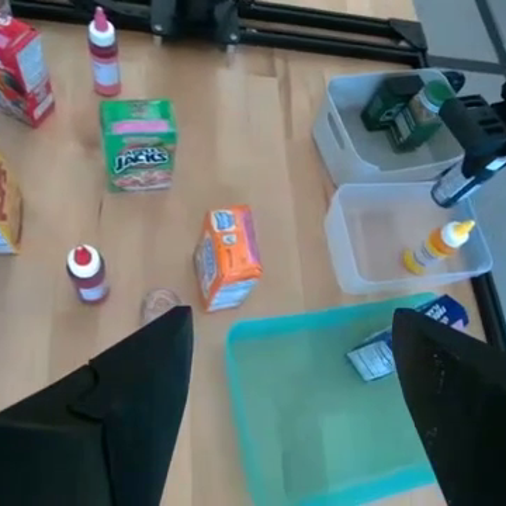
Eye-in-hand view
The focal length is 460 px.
The alignment correction needed for the green cereal carton at (137, 120) in the gripper's own frame is 127 millimeters to the left and 18 millimeters up.
Looking down the gripper's axis, the fingertips are behind the orange carton at (226, 257) by 288 millimeters.
To be level with the green cereal carton at (137, 120), the gripper must still advance 366 millimeters.
The lateral move that lines the hand up with the orange carton at (226, 257) is 36 millimeters to the left.
